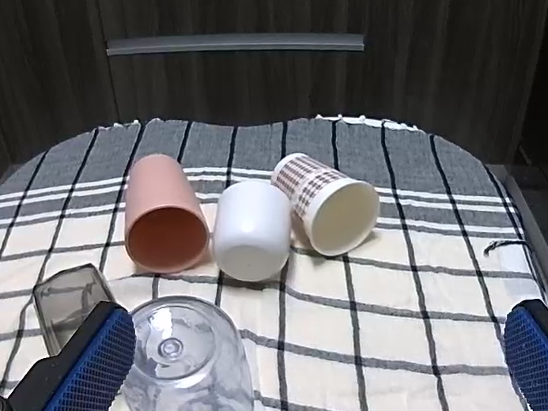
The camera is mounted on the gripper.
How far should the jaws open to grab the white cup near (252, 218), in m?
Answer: 0.061
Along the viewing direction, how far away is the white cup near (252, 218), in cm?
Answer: 39.1
